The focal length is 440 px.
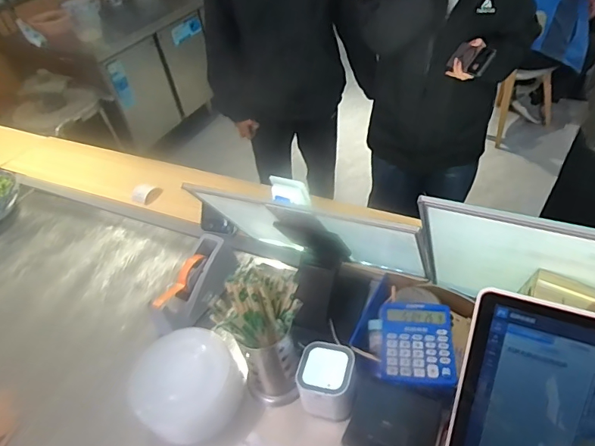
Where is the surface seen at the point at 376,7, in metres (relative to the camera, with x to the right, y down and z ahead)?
(0.209, -0.564, 1.127)

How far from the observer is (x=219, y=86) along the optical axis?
1665mm

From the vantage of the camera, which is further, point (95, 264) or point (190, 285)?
point (95, 264)

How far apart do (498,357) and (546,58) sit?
7.539 feet

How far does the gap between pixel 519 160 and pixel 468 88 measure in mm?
1229

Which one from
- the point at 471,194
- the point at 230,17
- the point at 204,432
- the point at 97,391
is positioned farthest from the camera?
the point at 471,194

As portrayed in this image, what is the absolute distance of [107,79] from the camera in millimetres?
2391

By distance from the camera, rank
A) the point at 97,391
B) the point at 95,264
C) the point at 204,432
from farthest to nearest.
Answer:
the point at 95,264 → the point at 97,391 → the point at 204,432

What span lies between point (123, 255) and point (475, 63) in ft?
3.312

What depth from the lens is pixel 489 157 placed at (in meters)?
2.402

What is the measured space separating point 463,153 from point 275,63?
685 millimetres

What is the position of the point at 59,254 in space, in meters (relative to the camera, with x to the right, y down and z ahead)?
(-0.607, 0.080, 1.203)

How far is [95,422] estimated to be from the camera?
846mm

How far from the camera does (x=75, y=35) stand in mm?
2516

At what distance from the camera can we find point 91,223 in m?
1.288

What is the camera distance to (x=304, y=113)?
1637 millimetres

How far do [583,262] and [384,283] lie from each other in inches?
15.71

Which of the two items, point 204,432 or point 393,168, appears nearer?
point 204,432

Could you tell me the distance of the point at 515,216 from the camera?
1.701ft

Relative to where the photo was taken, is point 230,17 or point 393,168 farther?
point 393,168

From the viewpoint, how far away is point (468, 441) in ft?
1.548

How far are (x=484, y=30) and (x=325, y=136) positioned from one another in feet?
2.443

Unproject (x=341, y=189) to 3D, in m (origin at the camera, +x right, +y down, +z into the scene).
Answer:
(0.226, -0.171, 2.226)
